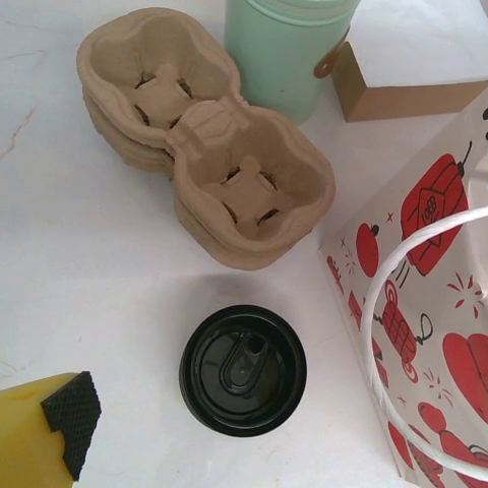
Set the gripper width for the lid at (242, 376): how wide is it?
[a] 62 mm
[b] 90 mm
[b]
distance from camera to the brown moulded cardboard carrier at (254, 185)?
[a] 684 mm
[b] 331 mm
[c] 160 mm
[b]
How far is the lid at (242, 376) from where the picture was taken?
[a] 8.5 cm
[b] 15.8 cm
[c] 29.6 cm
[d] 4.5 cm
[c]
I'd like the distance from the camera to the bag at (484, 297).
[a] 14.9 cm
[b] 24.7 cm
[a]
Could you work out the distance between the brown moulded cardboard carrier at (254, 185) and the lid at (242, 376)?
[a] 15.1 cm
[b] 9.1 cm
[a]
